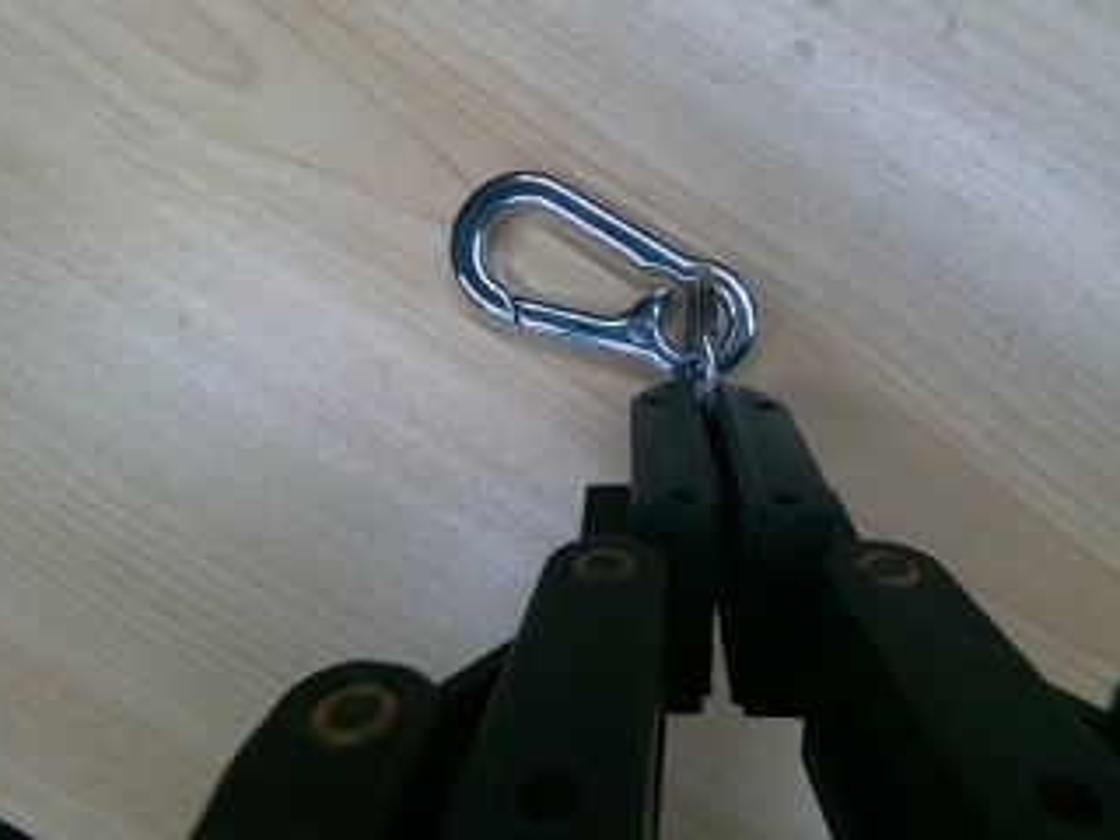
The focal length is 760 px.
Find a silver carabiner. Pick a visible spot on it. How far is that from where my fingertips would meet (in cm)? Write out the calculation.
Where the fingertips would meet: at (699, 464), depth ≈ 11.2 cm
Silver carabiner: at (628, 334), depth ≈ 11.9 cm
Ahead = object depth − fingertip depth = 11.9 − 11.2 = 0.7 cm
Right of the fingertips ≈ -1.1 cm
Down from the fingertips ≈ -2.0 cm
Total distance = √(ahead² + right² + down²) = √(0.7² + (-1.1)² + (-2.0)²) = 2.4 cm
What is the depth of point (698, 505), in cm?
7.7
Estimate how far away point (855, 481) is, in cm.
12.2
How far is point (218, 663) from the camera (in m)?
0.129
